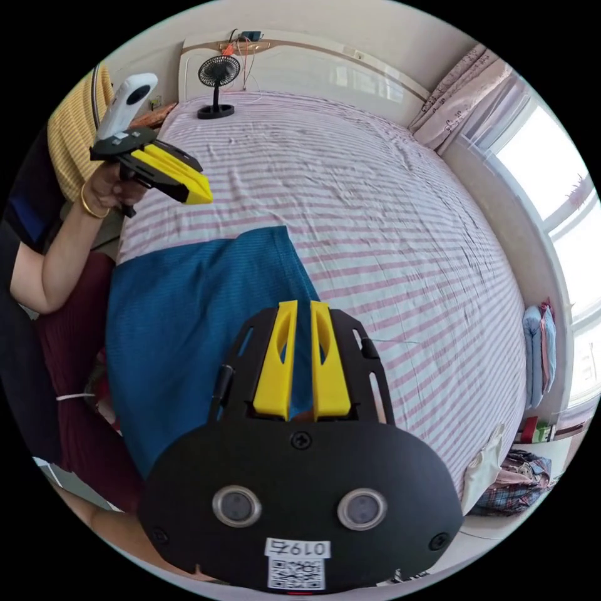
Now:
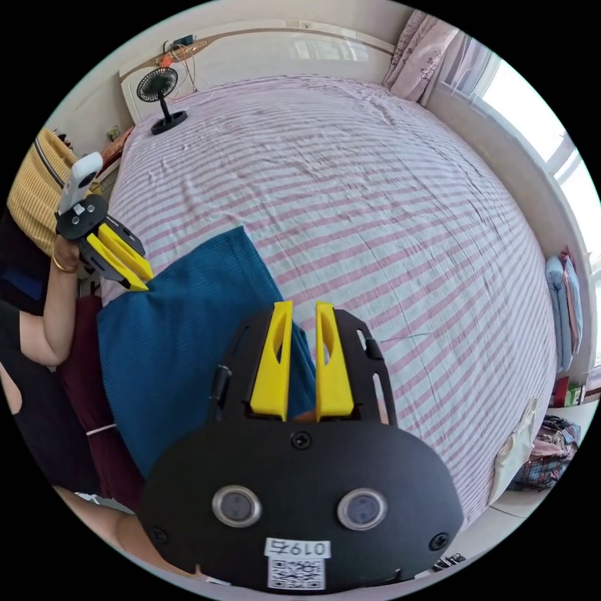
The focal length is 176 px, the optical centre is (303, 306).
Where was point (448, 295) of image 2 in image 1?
[435, 317]
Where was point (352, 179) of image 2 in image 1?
[373, 213]
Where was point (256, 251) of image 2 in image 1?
[294, 250]
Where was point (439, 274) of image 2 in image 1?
[429, 300]
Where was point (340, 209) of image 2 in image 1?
[362, 234]
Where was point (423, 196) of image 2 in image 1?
[425, 238]
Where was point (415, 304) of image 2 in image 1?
[410, 318]
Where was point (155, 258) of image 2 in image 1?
[196, 231]
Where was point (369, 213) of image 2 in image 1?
[383, 242]
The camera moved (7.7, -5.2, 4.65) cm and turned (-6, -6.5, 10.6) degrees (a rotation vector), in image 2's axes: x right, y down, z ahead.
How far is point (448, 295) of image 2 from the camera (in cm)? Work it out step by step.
In image 1: (435, 317)
Lens distortion: too large to triangulate
Estimated depth ≈ 28.3 cm
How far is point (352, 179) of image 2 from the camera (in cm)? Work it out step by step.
In image 1: (373, 213)
Lens distortion: too large to triangulate
Estimated depth ≈ 34.2 cm
